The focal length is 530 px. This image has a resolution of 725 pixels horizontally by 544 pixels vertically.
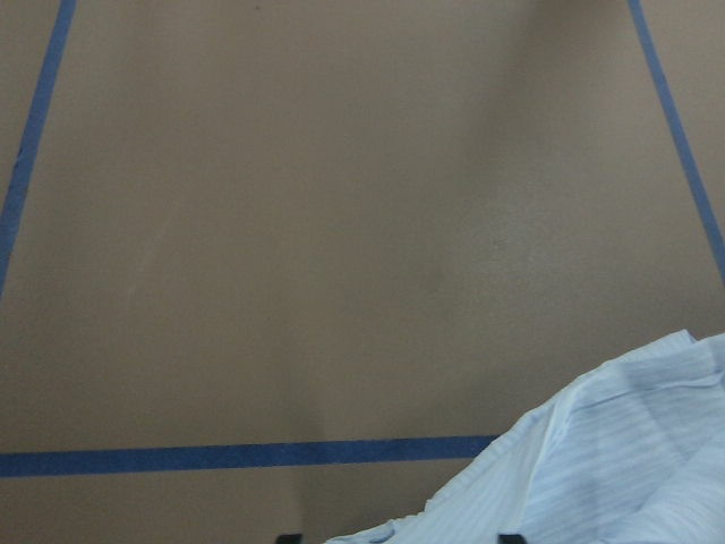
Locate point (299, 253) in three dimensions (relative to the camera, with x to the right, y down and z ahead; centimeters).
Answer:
(-3.4, -1.2, 28.2)

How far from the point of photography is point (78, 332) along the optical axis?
0.254 m

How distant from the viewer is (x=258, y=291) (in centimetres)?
27.1

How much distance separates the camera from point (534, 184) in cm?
31.6

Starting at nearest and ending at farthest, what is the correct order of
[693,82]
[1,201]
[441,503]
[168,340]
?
[441,503]
[168,340]
[1,201]
[693,82]

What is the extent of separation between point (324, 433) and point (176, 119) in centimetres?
19.9

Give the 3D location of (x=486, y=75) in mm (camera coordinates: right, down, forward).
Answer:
(82, -132, 348)

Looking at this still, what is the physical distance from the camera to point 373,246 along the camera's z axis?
0.946 feet

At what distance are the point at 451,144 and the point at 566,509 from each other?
207mm

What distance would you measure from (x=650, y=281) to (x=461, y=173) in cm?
12.3

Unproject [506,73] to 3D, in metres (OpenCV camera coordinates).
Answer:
(0.096, -0.135, 0.351)

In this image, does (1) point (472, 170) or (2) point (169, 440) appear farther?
(1) point (472, 170)

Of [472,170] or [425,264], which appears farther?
[472,170]

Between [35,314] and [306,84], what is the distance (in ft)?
0.656

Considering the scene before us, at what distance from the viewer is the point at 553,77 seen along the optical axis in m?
0.353

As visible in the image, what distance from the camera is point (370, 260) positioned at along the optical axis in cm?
28.5

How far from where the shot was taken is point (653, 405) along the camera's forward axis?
0.849 feet

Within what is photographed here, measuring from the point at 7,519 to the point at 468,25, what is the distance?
1.260ft

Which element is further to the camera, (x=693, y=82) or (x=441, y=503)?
(x=693, y=82)

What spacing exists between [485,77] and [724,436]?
0.248m

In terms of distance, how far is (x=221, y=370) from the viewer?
9.97 inches

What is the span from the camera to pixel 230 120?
313mm

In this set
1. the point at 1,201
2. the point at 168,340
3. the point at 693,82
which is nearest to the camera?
the point at 168,340
